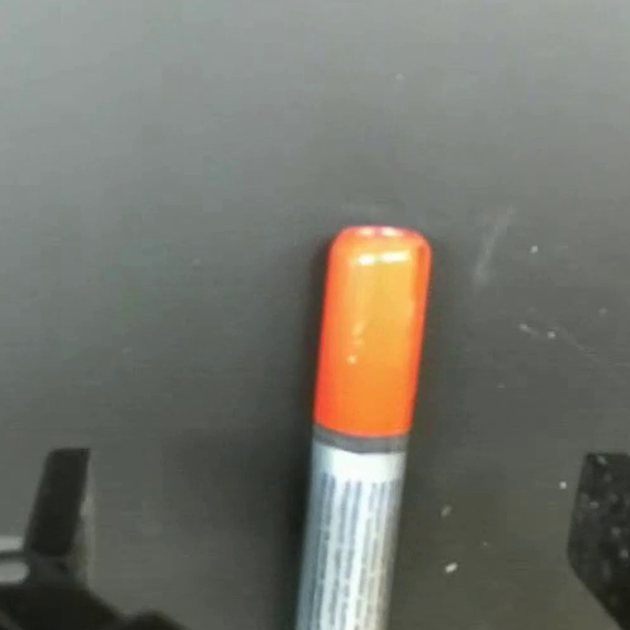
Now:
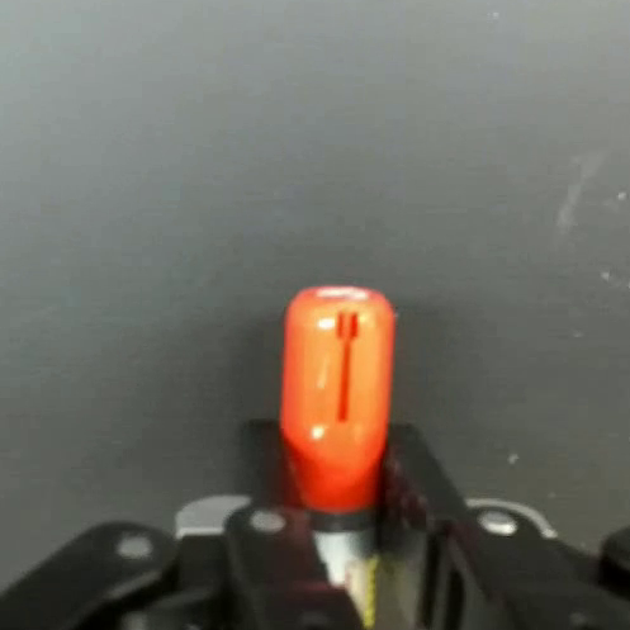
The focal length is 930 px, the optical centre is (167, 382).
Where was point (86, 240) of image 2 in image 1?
[8, 315]
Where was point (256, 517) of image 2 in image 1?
on the gripper
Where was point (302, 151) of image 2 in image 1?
[217, 219]
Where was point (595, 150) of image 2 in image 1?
[505, 206]
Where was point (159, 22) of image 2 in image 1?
[66, 98]
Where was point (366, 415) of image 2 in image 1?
moved
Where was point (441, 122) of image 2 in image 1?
[353, 185]
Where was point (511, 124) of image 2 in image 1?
[421, 185]
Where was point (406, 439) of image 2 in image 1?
moved
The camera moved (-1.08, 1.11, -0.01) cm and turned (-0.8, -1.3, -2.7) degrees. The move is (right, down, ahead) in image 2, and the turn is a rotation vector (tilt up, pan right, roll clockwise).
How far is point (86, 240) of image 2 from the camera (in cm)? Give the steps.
In image 1: (8, 315)
Lens distortion: small
With the camera's turn undone = (8, 315) rotated by (0.8, 1.3, 2.7) degrees = (33, 295)
Shift in y = 295 - 240 = 55 px
Pixels from centre = 295 - 382 = -87 px
Depth = (focal length * move down - pixels from centre * move ahead) / shift = (930 * 1.11 - (-87) * (-0.01)) / 55 = (1032.3 - 0.87) / 55 = 1031.43 / 55 = 18.8 cm
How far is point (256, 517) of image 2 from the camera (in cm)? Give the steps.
In image 1: it moves with the camera, so can't triangulate
Depth: about 13.0 cm
